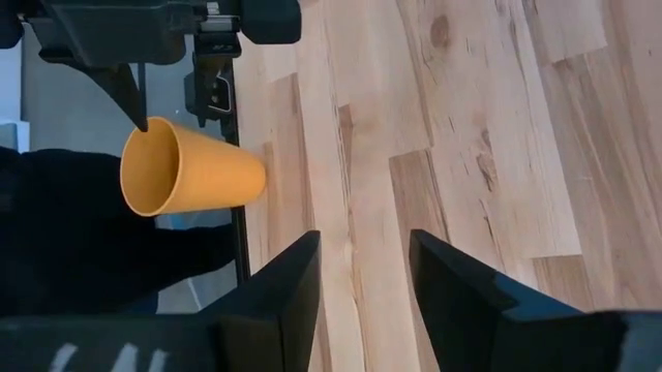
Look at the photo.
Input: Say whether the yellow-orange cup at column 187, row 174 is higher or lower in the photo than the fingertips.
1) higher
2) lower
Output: 1)
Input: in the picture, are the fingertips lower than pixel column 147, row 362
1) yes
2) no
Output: 2)
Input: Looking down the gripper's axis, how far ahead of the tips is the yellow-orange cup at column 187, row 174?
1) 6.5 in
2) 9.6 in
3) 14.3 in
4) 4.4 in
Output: 1)
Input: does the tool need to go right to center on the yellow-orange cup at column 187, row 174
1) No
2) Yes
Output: 1)
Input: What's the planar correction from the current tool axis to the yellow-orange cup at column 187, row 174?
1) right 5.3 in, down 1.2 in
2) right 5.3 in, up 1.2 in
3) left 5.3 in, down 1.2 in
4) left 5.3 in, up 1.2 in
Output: 3)
